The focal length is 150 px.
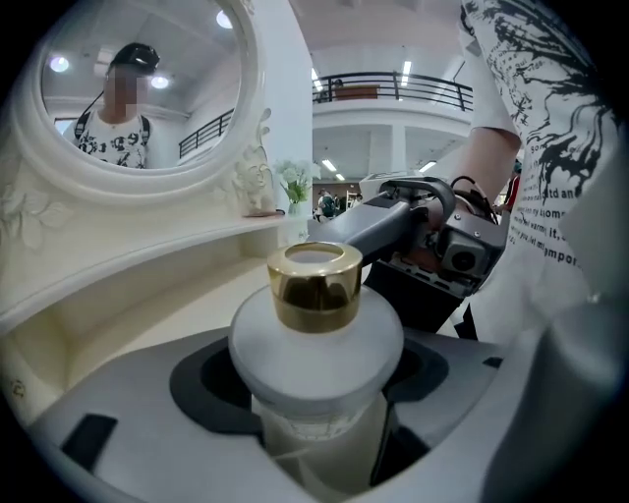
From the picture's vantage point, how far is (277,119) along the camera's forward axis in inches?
16.54

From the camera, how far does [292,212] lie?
0.54 m

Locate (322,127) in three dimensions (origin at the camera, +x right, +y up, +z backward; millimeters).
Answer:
(155, 2641, -2638)

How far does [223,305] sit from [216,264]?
0.447 ft

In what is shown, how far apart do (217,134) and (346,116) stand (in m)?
3.44

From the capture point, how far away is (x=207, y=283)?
0.21 metres

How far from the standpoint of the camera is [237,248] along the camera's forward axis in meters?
0.33

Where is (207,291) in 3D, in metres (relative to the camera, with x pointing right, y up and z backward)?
(-0.166, -0.064, -0.195)

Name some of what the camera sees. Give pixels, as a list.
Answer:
- small frosted white bottle (314, 333)

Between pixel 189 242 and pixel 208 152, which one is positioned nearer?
pixel 189 242

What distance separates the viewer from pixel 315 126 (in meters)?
2.67

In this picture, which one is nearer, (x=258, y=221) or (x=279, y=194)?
(x=258, y=221)

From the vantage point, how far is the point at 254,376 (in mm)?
55

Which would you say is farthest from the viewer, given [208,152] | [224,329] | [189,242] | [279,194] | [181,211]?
[279,194]

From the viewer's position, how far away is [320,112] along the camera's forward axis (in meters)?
2.53

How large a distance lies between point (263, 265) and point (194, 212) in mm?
172

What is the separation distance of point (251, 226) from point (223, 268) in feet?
0.40

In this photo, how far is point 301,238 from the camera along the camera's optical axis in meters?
0.40
